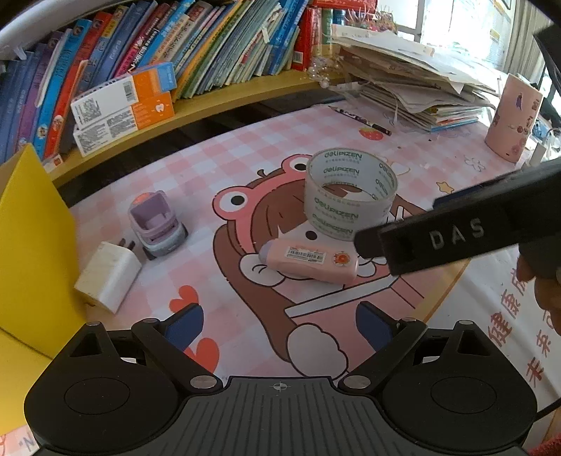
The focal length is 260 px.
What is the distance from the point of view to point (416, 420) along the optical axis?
0.04m

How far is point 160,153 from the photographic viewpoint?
444 millimetres

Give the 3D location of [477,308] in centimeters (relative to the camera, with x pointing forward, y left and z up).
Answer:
(17.6, -17.1, -5.8)

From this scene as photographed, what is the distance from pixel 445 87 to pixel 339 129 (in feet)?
0.77

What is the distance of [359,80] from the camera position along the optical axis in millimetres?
434

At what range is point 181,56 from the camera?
0.31m

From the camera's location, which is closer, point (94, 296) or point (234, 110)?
point (94, 296)

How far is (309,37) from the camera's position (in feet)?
1.28

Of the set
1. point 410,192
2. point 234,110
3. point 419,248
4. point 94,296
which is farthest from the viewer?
point 234,110

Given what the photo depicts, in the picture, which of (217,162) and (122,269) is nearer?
(122,269)

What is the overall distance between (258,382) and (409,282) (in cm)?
17.6

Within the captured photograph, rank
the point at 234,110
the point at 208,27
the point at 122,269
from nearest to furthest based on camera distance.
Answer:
the point at 122,269
the point at 208,27
the point at 234,110

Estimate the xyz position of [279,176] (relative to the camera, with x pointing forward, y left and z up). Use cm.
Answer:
(28.3, 0.2, 7.3)

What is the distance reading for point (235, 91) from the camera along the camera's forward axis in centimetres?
37.1

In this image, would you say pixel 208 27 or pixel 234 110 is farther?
pixel 234 110

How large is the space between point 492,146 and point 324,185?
1.295ft

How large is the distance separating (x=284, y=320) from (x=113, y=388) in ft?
0.46

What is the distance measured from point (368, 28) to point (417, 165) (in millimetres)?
379

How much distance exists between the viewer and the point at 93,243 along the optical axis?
225mm

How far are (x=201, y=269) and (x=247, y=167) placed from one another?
143 millimetres

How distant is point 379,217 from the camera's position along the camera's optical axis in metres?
0.21

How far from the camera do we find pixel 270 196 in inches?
10.31

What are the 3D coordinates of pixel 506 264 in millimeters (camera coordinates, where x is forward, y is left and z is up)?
(202, -240, -23)
